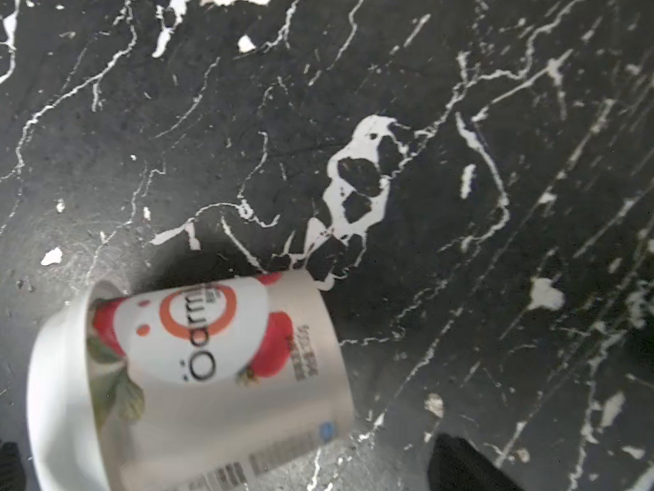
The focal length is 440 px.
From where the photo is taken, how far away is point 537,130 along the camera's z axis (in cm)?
16.5

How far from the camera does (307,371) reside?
11.8 centimetres

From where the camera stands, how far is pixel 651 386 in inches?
6.82

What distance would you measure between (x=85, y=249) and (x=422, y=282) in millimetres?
129

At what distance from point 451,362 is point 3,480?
0.140 meters

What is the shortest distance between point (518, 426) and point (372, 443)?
0.049m

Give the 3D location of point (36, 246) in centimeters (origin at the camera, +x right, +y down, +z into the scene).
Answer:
(-12.0, 0.1, 15.8)

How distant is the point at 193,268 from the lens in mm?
163

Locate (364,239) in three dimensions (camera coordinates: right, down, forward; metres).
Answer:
(0.012, -0.002, 0.165)

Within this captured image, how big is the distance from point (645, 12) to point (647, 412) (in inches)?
4.75

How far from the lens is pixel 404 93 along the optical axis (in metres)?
0.161

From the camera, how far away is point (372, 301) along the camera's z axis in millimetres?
167

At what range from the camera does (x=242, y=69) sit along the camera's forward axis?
15.7 centimetres

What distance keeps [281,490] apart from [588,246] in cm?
13.4

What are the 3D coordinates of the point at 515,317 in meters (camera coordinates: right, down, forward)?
(0.061, 0.022, 0.170)

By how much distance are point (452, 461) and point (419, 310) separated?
0.243ft

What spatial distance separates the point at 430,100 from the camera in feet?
0.531

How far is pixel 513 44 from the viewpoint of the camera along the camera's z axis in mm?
162
